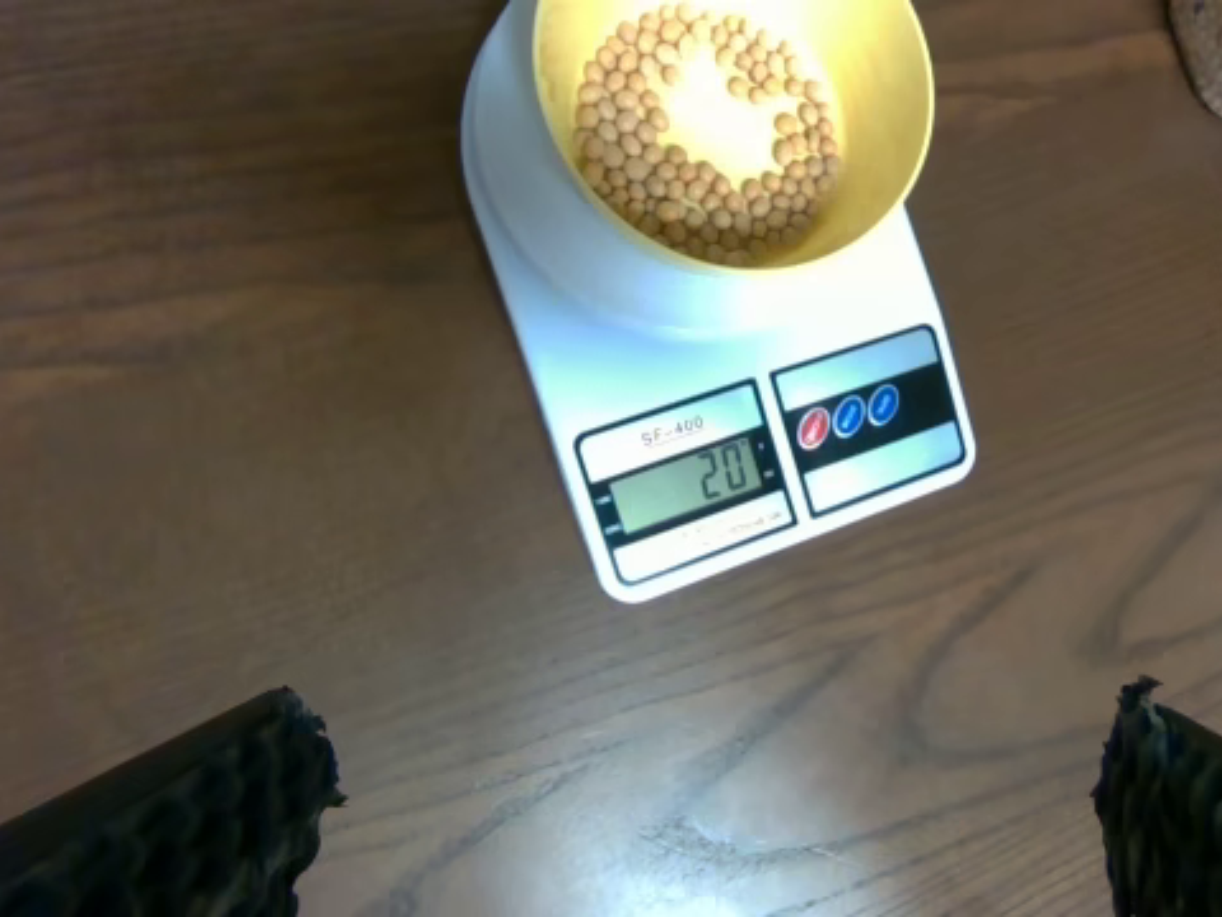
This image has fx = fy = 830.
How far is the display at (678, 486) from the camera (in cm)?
29.0
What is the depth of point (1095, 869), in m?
0.336
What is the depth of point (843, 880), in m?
0.312
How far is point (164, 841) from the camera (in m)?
0.071
